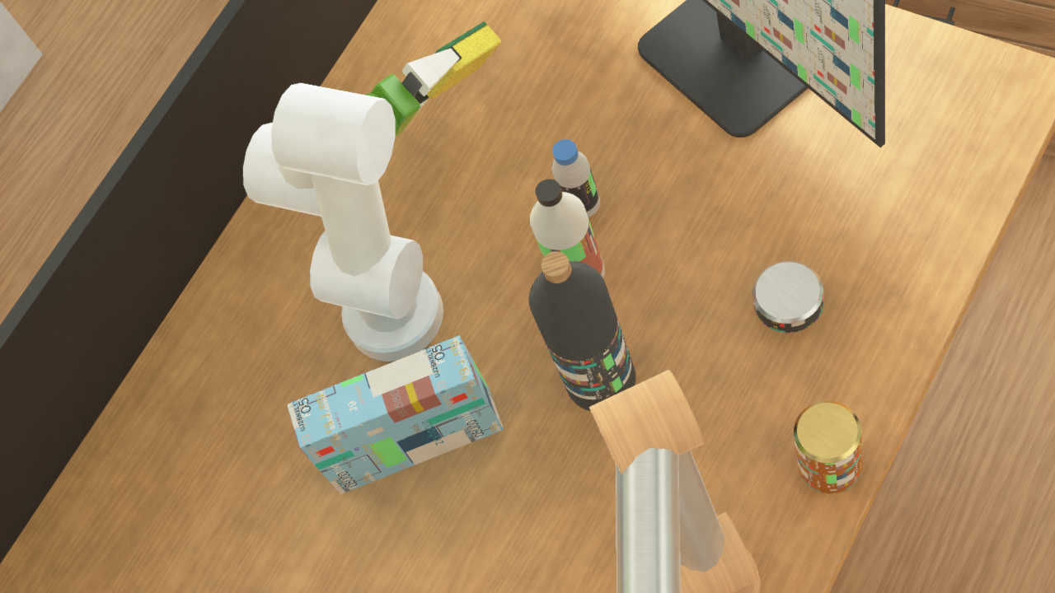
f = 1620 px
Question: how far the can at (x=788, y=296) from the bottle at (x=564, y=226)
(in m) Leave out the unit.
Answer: 0.29

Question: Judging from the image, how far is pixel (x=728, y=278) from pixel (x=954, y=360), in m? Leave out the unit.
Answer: 0.88

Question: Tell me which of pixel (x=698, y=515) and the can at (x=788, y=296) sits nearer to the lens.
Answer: pixel (x=698, y=515)

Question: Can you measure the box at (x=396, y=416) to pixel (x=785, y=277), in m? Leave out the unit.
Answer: 0.50

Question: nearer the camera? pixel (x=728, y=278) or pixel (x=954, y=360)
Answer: pixel (x=728, y=278)

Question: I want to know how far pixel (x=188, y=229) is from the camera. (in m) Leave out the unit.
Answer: 2.12

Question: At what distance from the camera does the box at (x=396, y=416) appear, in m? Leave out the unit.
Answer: 1.86

